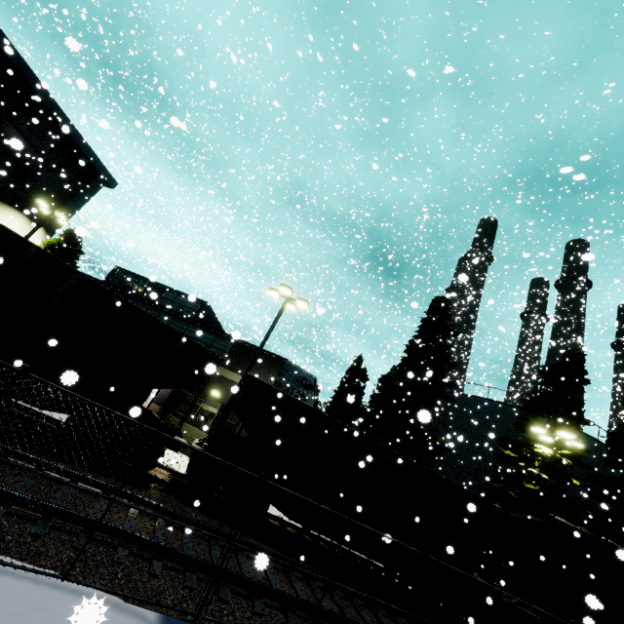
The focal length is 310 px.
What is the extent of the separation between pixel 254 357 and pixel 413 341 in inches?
602

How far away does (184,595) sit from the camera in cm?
478

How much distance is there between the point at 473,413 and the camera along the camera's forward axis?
86.0 ft

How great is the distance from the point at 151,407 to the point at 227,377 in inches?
255

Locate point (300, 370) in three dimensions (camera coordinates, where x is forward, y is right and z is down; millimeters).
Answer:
(25156, -904, 4677)

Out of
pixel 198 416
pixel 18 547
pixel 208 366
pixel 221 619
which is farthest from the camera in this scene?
pixel 198 416

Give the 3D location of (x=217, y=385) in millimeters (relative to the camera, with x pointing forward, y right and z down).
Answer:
(20422, -6158, 4818)

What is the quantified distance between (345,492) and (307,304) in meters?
9.36

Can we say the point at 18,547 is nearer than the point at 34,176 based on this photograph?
Yes

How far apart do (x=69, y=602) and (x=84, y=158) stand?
99.4 ft

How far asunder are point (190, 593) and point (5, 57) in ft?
96.1

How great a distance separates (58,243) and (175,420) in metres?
15.0

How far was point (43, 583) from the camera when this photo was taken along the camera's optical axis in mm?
4082

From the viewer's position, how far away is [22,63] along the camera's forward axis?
764 inches

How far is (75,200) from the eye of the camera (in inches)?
995

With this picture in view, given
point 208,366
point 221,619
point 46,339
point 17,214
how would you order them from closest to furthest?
point 208,366 → point 221,619 → point 46,339 → point 17,214

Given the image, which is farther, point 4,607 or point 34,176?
point 34,176

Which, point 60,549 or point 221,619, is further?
point 221,619

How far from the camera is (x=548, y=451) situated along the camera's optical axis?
17750mm

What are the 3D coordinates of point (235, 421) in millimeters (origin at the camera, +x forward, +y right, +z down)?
(19391, -4757, 6817)

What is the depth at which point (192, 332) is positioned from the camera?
22578 millimetres

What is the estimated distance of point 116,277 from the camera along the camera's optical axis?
29.5 metres

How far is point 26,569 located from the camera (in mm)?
4027
